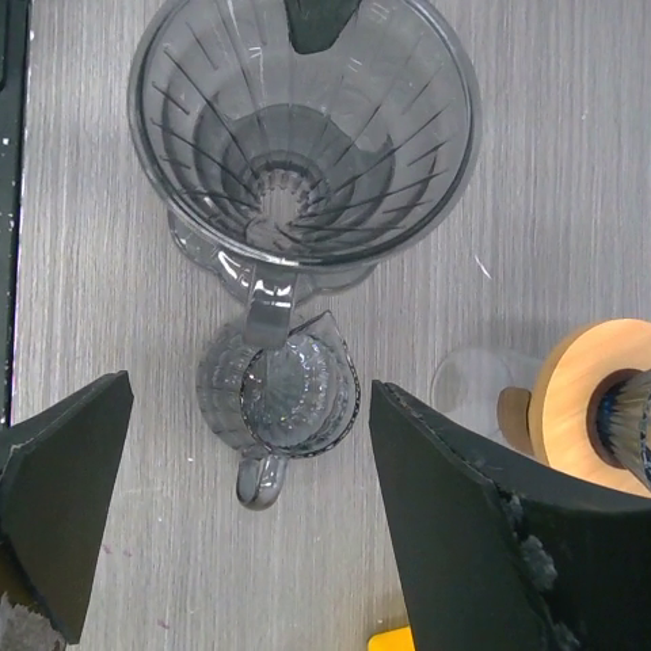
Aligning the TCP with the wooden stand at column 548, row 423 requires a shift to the right.
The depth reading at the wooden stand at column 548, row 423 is 301 millimetres.
